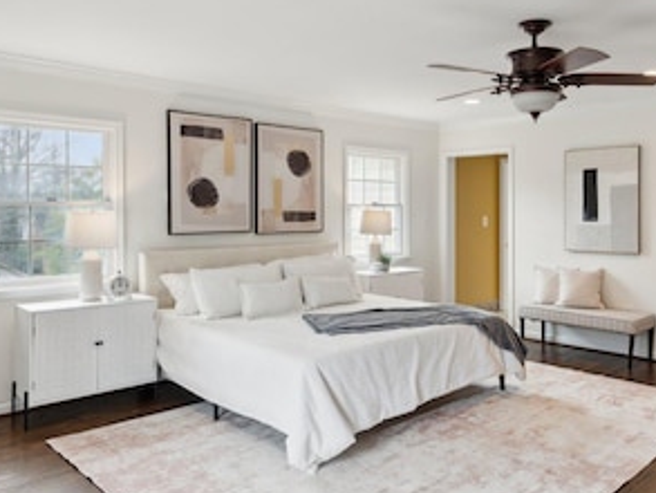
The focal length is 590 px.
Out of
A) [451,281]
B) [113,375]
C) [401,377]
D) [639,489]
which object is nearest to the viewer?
[639,489]

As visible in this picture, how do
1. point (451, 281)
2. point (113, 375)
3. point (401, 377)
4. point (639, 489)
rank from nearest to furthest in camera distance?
point (639, 489) → point (401, 377) → point (113, 375) → point (451, 281)

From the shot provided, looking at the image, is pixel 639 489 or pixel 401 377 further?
pixel 401 377

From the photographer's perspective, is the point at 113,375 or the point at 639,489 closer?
the point at 639,489

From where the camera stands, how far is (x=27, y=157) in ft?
14.5

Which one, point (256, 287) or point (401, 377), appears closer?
point (401, 377)

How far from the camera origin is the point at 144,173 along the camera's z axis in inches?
192

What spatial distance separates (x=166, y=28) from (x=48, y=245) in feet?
6.34

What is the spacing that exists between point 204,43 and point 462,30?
1623 mm

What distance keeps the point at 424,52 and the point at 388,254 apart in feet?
9.72

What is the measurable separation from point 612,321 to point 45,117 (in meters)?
4.79

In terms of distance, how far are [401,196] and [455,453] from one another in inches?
152

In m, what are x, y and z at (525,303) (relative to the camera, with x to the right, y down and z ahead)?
(2.16, 0.61, 6.15)

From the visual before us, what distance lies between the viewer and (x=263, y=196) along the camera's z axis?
5.51 meters

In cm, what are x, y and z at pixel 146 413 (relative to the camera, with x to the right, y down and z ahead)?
(-120, 113, 426)

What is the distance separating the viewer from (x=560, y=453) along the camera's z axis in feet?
10.6

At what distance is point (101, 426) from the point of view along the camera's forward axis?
4.04 metres

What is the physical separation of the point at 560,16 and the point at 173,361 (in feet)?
11.1

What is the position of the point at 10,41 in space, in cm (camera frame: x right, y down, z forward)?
(-193, -128, 391)

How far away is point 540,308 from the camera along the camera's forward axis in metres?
5.58

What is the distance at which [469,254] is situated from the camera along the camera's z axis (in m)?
7.51

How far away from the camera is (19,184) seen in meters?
4.38

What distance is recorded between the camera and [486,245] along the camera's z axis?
7.66m
